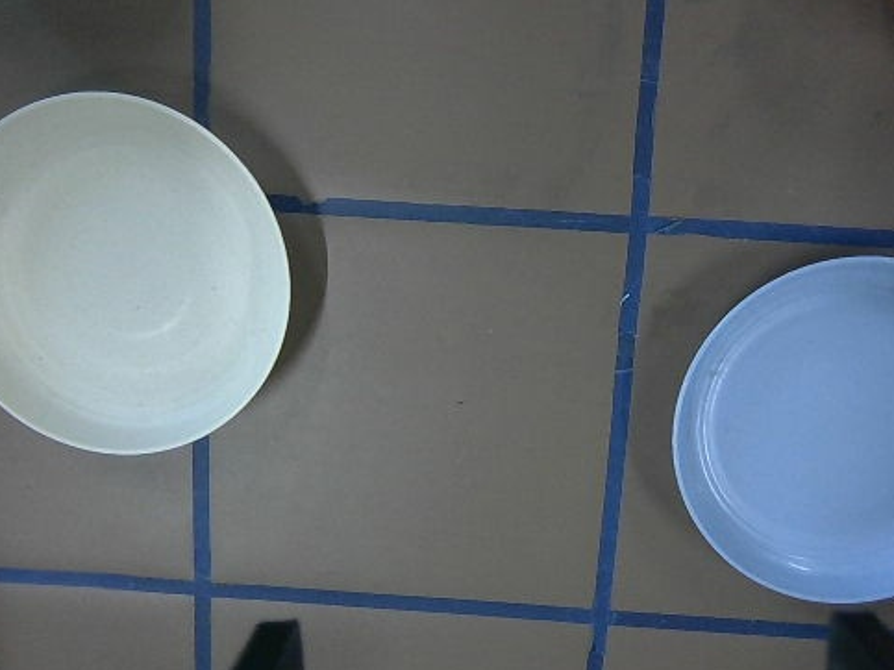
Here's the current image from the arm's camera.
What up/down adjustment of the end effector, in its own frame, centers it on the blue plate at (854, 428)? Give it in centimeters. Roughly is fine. down: 4 cm
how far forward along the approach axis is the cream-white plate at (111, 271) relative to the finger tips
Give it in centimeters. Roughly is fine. approx. 34 cm
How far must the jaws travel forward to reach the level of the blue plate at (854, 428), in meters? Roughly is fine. approx. 0.34 m
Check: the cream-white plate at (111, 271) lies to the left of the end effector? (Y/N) Y
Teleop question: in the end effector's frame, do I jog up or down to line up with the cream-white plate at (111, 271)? up
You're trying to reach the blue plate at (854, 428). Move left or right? right
